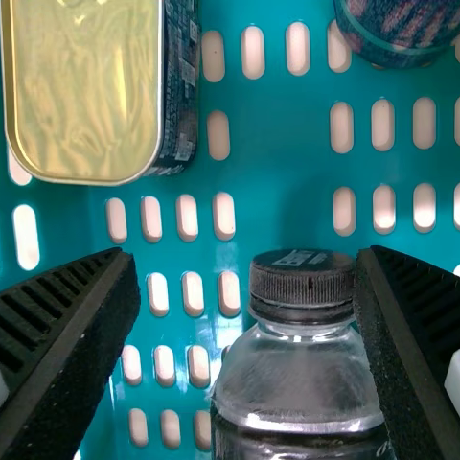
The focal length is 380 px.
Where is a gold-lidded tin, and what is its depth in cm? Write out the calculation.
Position in the image: (84, 87)
Endpoints: (3, 92), (197, 92)
Apparent size = 197 - 3 = 194 px
Physical size: about 6.9 cm
Distance from the camera = focal length * physical size / apparent size = 380 * 6.9 / 194 = 13.5 cm
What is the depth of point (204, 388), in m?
0.19
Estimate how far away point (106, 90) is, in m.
0.12
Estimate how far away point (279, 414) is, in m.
0.12
